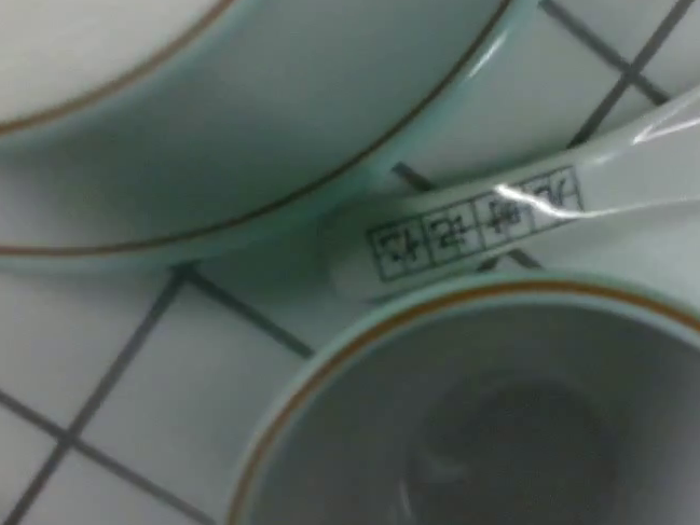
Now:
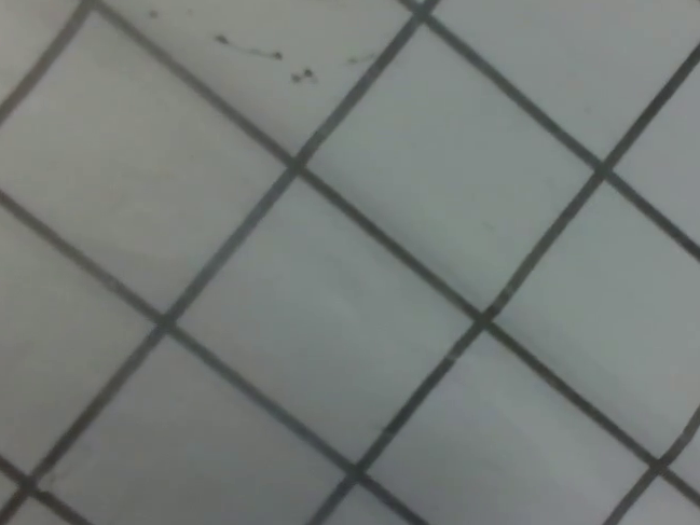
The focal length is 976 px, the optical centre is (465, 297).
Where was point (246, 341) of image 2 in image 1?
out of view
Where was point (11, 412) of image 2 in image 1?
out of view
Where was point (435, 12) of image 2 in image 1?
out of view
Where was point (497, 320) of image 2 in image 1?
out of view
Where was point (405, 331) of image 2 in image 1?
out of view
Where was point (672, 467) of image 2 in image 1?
out of view
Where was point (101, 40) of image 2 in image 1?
out of view
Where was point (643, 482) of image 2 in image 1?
out of view
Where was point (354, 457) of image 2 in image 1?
out of view
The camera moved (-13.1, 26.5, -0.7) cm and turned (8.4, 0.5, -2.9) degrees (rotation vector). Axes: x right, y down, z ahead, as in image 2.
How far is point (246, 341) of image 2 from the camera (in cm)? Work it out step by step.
Same point in image 1: out of view, so can't triangulate
Depth by eye ≈ 19.3 cm
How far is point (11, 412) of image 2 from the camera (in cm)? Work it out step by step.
Same point in image 1: out of view, so can't triangulate
Depth by eye ≈ 18.8 cm
